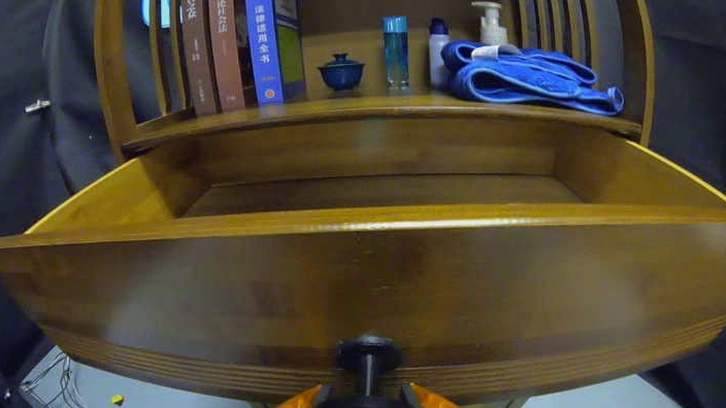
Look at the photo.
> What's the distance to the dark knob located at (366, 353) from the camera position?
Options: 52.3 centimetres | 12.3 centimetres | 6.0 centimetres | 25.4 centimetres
12.3 centimetres
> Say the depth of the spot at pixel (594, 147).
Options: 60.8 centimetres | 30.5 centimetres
30.5 centimetres
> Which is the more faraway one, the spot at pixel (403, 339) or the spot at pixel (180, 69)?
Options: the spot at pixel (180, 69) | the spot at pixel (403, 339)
the spot at pixel (180, 69)
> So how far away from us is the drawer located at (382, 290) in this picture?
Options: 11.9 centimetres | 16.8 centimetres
11.9 centimetres
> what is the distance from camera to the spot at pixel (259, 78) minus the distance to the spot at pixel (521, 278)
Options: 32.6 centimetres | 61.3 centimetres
32.6 centimetres
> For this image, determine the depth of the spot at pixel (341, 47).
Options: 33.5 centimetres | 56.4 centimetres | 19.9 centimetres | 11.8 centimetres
56.4 centimetres
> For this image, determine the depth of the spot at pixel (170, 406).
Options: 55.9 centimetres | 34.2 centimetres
34.2 centimetres
